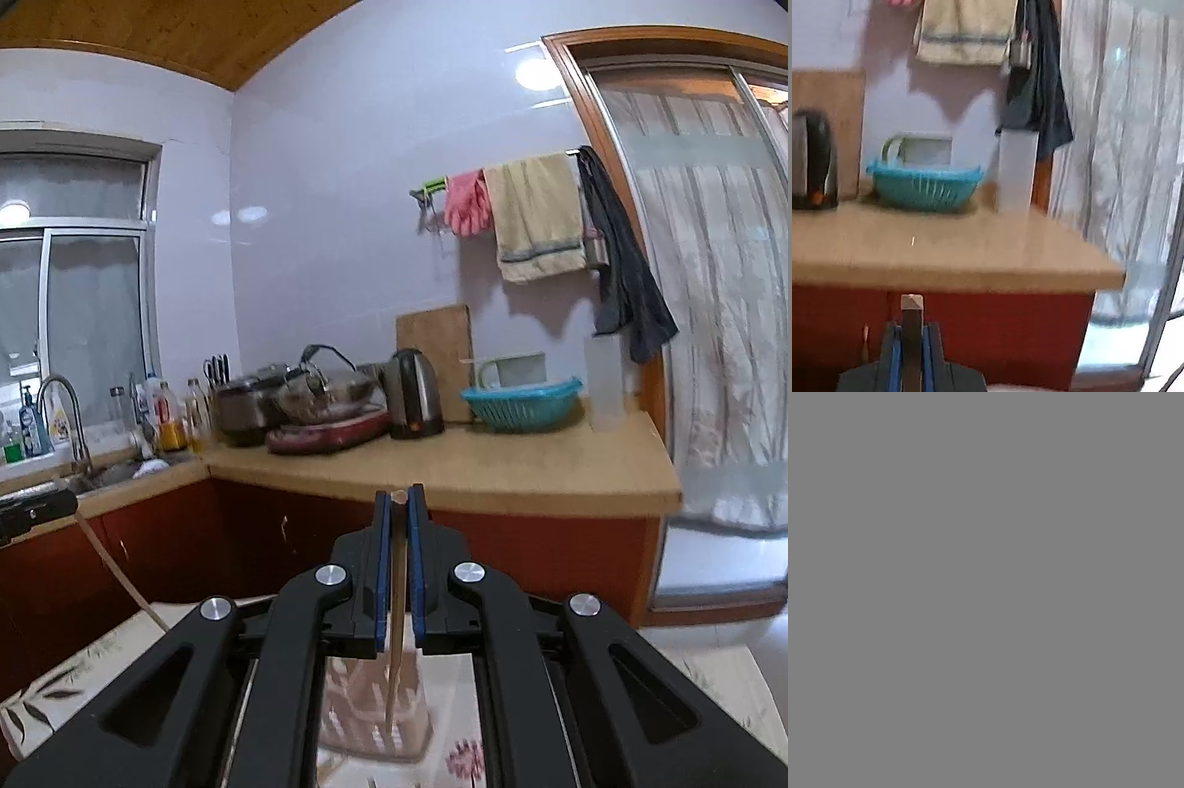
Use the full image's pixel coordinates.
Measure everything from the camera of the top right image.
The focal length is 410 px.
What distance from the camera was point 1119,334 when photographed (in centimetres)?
164.4

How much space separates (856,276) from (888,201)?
1.424ft

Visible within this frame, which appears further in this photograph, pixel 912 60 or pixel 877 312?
pixel 912 60

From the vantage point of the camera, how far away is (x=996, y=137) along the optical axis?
1181mm

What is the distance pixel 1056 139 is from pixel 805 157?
2.192ft

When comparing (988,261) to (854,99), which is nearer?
(988,261)

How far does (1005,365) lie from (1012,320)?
9.6 centimetres

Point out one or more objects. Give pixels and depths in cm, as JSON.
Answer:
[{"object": "teal basket", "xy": [926, 186], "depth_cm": 89.0}, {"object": "kettle", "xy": [807, 160], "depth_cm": 80.7}, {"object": "kitchen counter", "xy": [841, 246], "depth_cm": 64.4}]

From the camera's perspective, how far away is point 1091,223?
5.136 feet

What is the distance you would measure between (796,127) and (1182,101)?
1474 mm

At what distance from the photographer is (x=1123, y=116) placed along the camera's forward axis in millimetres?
1521

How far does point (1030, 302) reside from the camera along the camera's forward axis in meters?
0.672

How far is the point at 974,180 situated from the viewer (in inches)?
36.42

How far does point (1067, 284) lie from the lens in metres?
0.660

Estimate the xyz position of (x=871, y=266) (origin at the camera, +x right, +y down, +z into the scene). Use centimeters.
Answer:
(-17.3, 10.5, 58.6)

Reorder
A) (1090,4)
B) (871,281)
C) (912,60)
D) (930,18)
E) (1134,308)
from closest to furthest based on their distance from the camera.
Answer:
(871,281) → (930,18) → (912,60) → (1090,4) → (1134,308)

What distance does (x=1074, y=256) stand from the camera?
0.744 metres

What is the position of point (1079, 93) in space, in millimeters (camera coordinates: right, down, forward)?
(350, -384, 1466)
